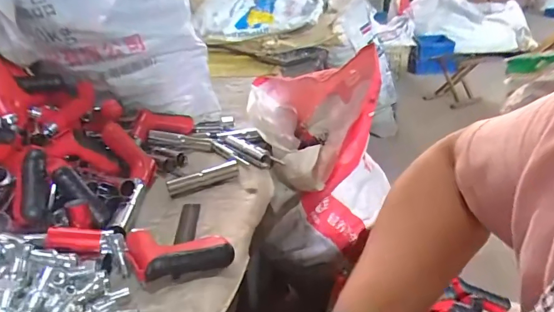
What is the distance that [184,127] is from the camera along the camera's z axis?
0.85 meters

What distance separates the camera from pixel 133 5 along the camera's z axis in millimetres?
766

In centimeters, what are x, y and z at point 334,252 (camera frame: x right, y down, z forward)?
(12.1, 20.5, 83.6)

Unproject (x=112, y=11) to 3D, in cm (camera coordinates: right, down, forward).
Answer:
(-31.0, -27.1, 74.1)

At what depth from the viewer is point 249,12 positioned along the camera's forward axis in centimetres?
181.0

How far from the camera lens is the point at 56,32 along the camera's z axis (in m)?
0.75

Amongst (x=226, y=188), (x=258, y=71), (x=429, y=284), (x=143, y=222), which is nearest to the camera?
(x=429, y=284)

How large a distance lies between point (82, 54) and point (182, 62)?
0.21 metres

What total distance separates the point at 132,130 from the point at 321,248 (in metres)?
0.46

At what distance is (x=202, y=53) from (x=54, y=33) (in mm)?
309

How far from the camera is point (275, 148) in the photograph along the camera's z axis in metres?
0.78

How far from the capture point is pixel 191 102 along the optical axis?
898mm

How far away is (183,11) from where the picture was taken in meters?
0.90

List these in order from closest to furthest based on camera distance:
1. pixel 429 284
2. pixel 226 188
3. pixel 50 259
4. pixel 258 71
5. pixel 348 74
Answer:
1. pixel 429 284
2. pixel 50 259
3. pixel 226 188
4. pixel 348 74
5. pixel 258 71

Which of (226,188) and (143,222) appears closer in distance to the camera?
(143,222)

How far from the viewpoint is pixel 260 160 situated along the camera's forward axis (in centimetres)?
75.9

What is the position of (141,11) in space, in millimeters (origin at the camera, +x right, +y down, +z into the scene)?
(-270, -286, 785)

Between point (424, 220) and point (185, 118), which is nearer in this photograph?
point (424, 220)

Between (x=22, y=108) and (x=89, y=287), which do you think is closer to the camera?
(x=89, y=287)

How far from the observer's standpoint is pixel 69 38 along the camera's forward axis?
75.3cm

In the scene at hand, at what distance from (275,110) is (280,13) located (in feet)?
3.26

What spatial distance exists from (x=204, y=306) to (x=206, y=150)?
0.44 meters

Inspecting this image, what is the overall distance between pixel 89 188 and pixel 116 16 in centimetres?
35.2
